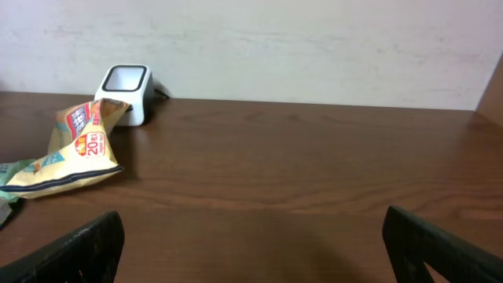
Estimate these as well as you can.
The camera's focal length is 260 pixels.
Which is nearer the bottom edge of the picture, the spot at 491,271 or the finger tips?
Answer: the spot at 491,271
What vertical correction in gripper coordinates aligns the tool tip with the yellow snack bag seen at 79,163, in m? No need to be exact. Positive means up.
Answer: -0.08
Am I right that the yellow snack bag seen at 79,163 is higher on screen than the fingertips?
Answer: yes
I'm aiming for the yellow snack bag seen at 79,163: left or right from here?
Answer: left
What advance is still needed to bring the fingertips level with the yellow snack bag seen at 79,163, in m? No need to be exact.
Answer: 0.19
